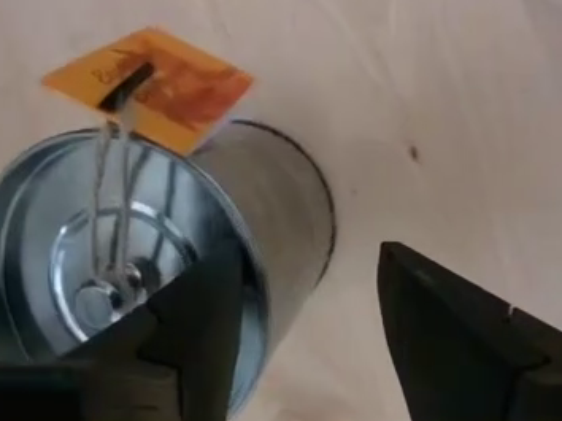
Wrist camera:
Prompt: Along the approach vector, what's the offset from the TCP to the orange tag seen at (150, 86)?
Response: Roughly 2.2cm

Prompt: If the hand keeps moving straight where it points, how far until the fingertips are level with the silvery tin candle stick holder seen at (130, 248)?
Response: Roughly 0.9cm

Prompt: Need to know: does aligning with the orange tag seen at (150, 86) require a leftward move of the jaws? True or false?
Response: True

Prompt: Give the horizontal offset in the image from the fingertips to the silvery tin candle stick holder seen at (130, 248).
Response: Left 4.0cm

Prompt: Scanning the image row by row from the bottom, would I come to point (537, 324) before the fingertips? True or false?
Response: True

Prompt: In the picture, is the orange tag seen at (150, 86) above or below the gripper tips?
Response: Above

